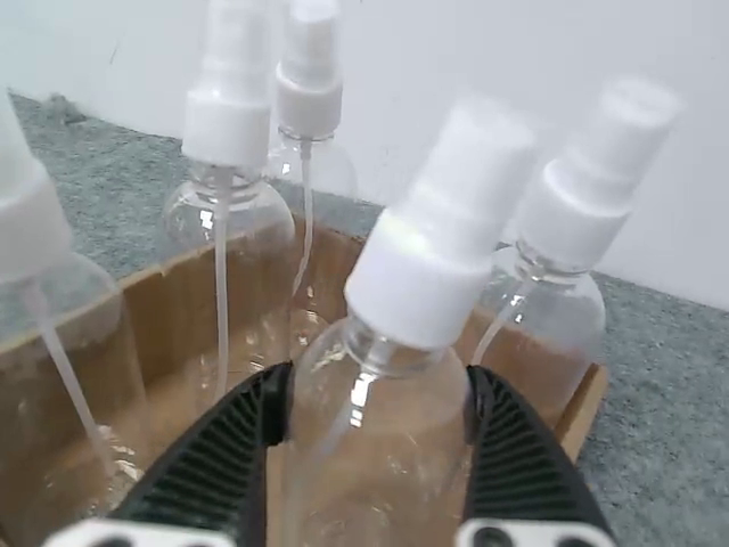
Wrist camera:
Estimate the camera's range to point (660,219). 0.396 m
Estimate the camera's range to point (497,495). 0.082 m
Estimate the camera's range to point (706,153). 0.362 m
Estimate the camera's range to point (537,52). 0.368 m
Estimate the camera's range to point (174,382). 0.219 m
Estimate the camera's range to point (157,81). 0.479 m
